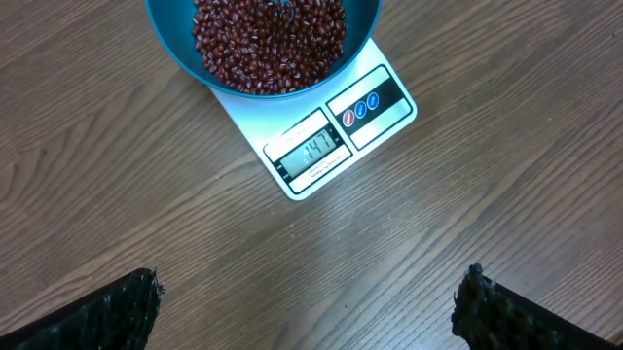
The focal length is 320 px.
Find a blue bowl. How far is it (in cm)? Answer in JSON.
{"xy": [178, 37], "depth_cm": 24.5}
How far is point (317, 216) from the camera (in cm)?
31.7
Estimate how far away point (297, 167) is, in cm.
30.2
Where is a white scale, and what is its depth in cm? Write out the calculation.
Pixel: (312, 131)
Endpoints: (253, 148), (384, 55)
Span in pixels = √((384 - 253)² + (148 - 55)²) = 161 px
Real span ≈ 15.2 cm
Distance = focal length · real span / span in pixels = 320 · 15.2 / 161 = 30.2 cm
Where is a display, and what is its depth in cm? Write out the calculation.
Pixel: (310, 152)
Endpoints: (285, 169), (330, 138)
Span in pixels = √((330 - 285)² + (169 - 138)²) = 55 px
Real span ≈ 5.2 cm
Distance = focal length · real span / span in pixels = 320 · 5.2 / 55 = 30.3 cm
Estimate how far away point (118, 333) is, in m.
0.08
